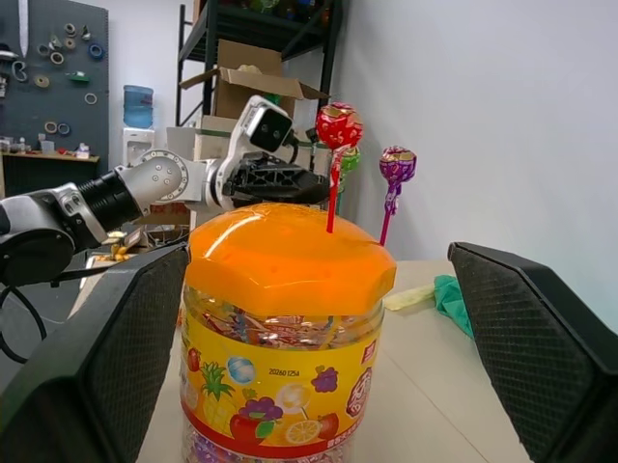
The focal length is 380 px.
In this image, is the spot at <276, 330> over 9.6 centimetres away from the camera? yes
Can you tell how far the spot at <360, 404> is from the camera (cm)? 27.3 centimetres
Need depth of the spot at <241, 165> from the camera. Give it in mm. 395 millimetres
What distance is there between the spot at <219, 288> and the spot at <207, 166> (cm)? 24.1 centimetres
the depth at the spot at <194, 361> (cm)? 25.2 centimetres
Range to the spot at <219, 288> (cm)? 22.9 centimetres
